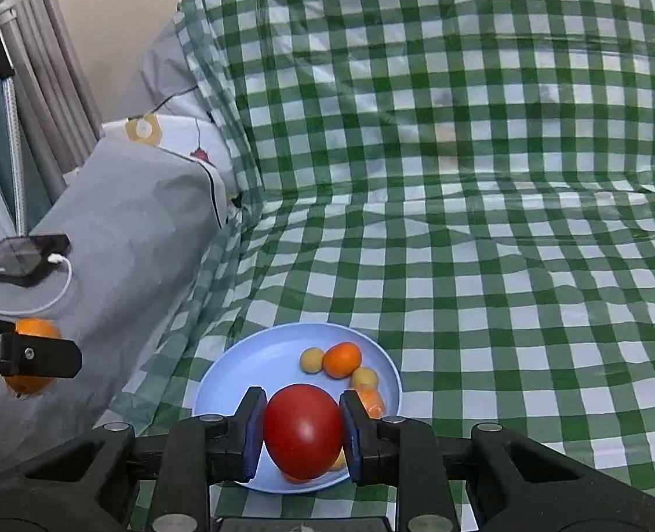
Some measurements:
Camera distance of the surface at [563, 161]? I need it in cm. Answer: Its depth is about 64.6 centimetres.
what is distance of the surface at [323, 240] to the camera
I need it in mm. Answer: Somewhere near 624 millimetres.
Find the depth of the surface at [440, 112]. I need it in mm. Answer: I'd estimate 659 millimetres.
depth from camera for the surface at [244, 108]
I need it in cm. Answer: About 69.8 centimetres.
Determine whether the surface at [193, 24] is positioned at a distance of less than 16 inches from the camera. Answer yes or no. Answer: No.
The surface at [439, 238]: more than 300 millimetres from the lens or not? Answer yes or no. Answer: Yes.
